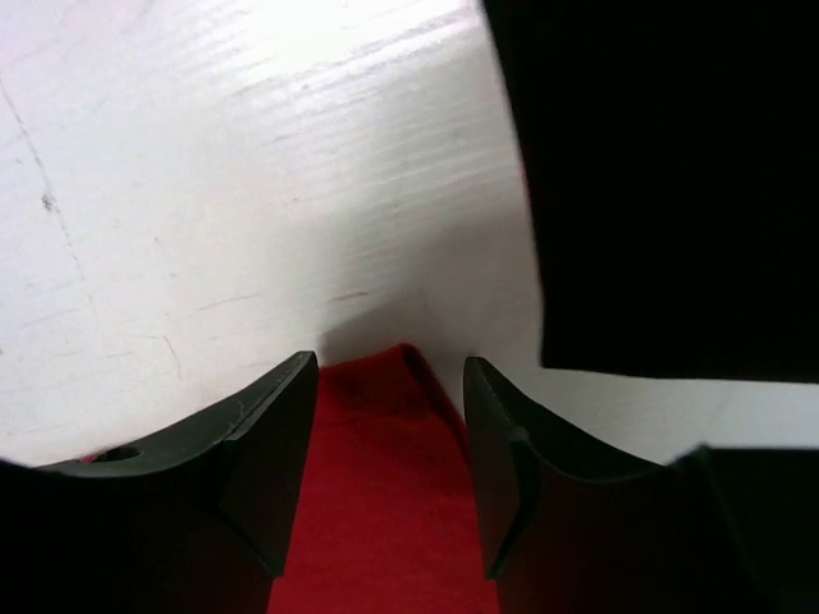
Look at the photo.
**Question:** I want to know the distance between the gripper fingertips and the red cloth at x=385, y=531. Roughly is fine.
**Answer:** ~8 centimetres

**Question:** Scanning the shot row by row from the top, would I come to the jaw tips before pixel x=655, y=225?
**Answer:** no

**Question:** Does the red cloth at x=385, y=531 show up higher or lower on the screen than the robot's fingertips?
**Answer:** lower

